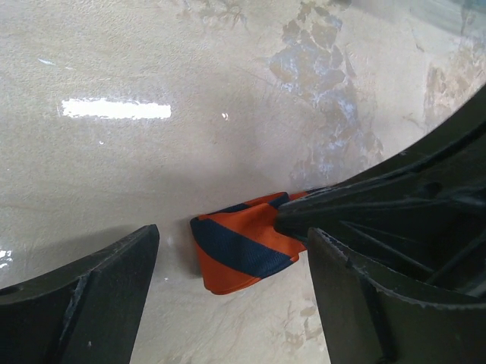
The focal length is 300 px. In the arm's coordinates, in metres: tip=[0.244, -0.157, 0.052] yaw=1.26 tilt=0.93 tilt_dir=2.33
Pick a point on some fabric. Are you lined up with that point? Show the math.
Fabric: pixel (240, 248)
Where the gripper would land if lowered straight down: (210, 225)
Offset right in the picture ≈ 0.013 m
Offset up in the picture ≈ -0.012 m
Picture right, in the arm's axes = (cos(yaw), sin(yaw)) = (cos(1.26), sin(1.26)) = (0.306, 0.952)
Picture up, in the arm's axes = (-sin(yaw), cos(yaw)) = (-0.952, 0.306)
Move = offset right × picture right + offset up × picture up = 0.013 × (0.306, 0.952) + (-0.012) × (-0.952, 0.306) = (0.015, 0.009) m
Target = tip + move = (0.244, -0.157) + (0.015, 0.009) = (0.259, -0.148) m
Length of the move = √(0.015² + 0.009²) = 0.017 m
Lined up (within 0.02 m)? 0.017 < 0.02, so yes
